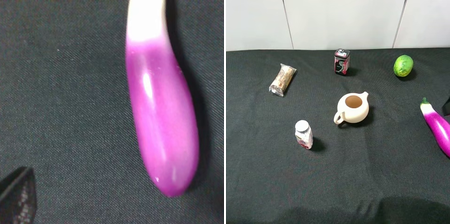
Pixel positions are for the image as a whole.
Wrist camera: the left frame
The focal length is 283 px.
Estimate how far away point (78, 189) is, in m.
0.276
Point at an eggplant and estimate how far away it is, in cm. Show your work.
Position in the image: (162, 130)
Opposite edges: (130, 102), (188, 91)
Apparent span = √((188 - 130)² + (102 - 91)²) = 59 px
Physical span ≈ 4.7 cm
Depth = focal length × physical span / apparent span = 283 × 4.7 / 59 = 22.5 cm
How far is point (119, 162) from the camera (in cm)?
27.1
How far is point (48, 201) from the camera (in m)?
0.279
